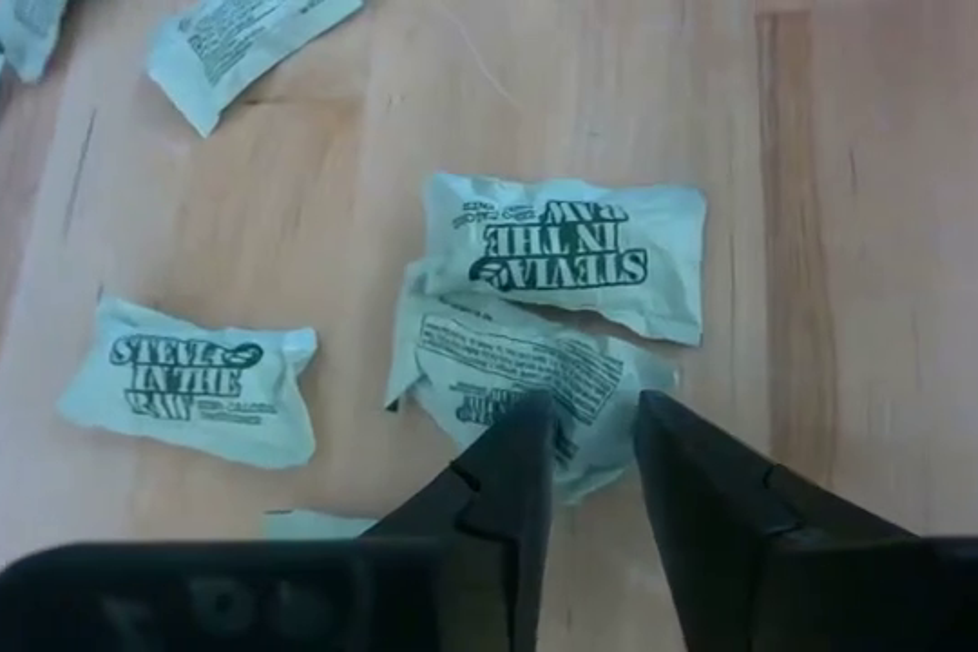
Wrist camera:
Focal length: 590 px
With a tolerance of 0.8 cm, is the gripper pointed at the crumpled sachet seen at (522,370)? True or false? False
